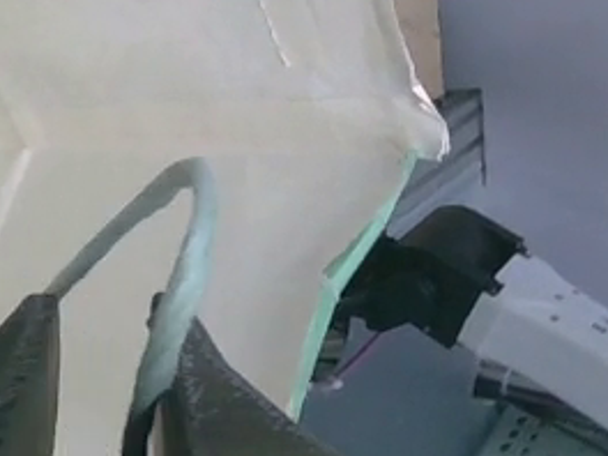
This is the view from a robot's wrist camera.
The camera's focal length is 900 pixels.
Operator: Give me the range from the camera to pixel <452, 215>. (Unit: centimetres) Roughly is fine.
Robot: The depth of pixel <452, 215> is 64 centimeters.
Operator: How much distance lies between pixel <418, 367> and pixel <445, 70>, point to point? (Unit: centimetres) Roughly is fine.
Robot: The segment joining pixel <418, 367> and pixel <445, 70> has a length of 29 centimeters.
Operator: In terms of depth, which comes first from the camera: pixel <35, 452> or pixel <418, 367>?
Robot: Between pixel <35, 452> and pixel <418, 367>, the lens is nearest to pixel <35, 452>.
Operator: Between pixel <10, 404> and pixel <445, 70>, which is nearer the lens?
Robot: Comparing pixel <445, 70> and pixel <10, 404>, the smaller distance from the camera belongs to pixel <10, 404>.
